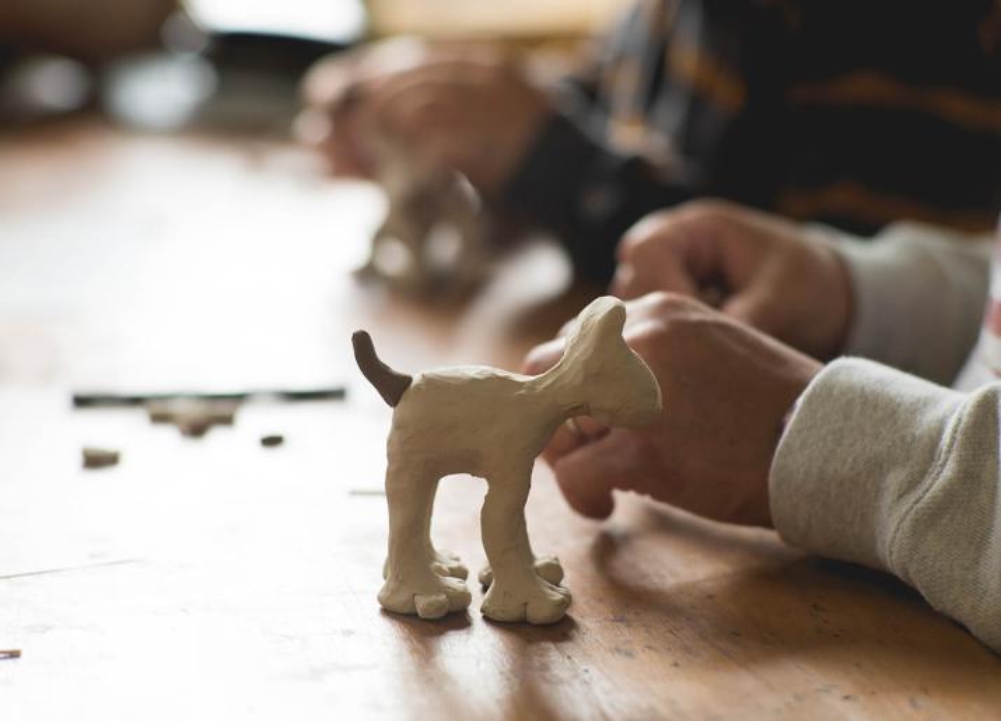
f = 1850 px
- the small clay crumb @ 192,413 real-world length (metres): 0.042
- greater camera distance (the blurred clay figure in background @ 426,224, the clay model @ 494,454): blurred clay figure in background
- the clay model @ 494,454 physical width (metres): 0.115
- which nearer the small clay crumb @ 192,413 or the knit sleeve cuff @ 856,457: knit sleeve cuff
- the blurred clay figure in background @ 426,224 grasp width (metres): 0.091
